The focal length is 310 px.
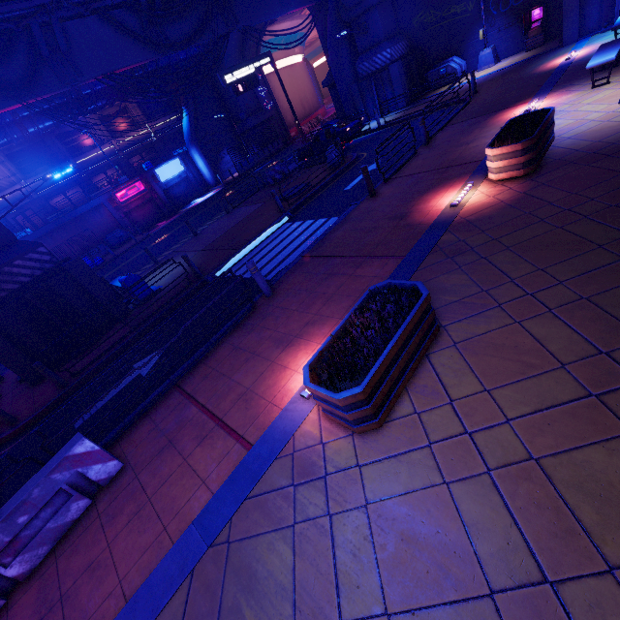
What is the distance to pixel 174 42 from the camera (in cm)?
1588

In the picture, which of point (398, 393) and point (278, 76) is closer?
point (398, 393)

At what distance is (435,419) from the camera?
12.5 ft

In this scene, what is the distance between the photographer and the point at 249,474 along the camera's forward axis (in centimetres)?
433

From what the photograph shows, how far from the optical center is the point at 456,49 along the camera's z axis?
21.5 metres

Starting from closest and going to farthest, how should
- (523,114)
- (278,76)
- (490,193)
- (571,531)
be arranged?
1. (571,531)
2. (490,193)
3. (523,114)
4. (278,76)

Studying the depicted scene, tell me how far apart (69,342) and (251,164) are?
99.7 feet

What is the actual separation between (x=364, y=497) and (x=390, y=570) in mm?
681

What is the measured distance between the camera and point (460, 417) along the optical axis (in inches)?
146

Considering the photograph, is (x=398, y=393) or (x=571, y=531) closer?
(x=571, y=531)

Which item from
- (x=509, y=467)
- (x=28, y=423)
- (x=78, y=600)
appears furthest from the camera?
(x=28, y=423)

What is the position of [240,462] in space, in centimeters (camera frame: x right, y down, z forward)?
(-102, 224, 454)

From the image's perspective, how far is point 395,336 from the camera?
13.1ft

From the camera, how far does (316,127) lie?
41.8 meters

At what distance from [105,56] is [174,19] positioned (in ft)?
13.2

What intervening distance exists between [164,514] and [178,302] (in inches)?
317

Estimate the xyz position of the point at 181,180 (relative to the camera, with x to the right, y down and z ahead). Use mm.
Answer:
(-15424, -15540, 37250)

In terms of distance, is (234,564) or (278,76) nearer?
(234,564)

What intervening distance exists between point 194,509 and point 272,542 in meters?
1.42

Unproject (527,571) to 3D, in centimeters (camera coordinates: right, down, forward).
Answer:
(177, 212, 252)

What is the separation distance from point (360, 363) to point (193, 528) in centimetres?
308

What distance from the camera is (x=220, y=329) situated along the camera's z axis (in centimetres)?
852

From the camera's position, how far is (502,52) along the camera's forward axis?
20.2 metres
